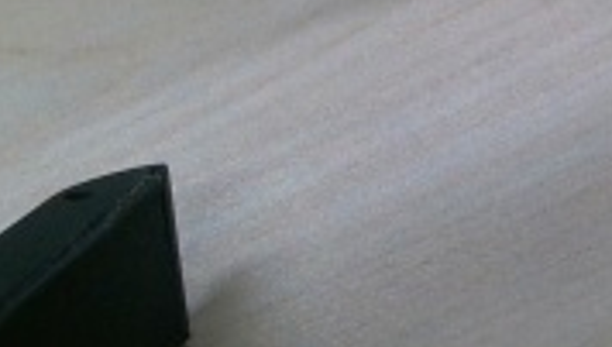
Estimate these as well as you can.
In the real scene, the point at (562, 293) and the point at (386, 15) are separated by 0.053 metres, point to point.
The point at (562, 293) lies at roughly 0.096 metres from the camera.
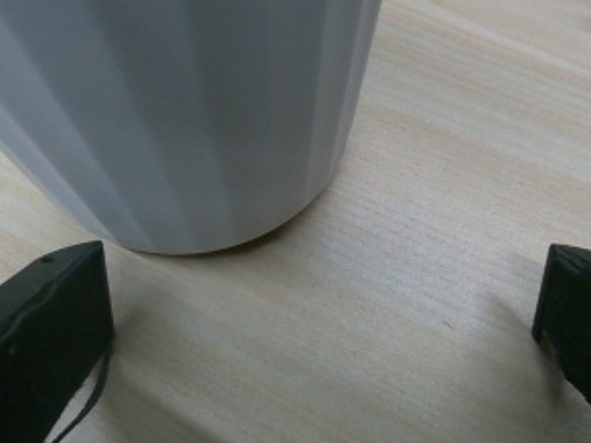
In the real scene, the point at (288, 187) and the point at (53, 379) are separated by 0.061 metres, point to point.
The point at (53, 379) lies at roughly 0.069 metres from the camera.
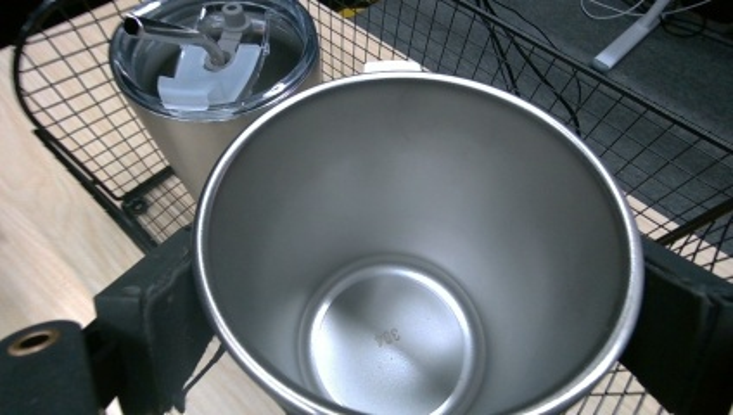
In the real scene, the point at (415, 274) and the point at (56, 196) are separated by 0.338 metres, point to point.
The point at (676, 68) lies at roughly 1.429 metres from the camera.
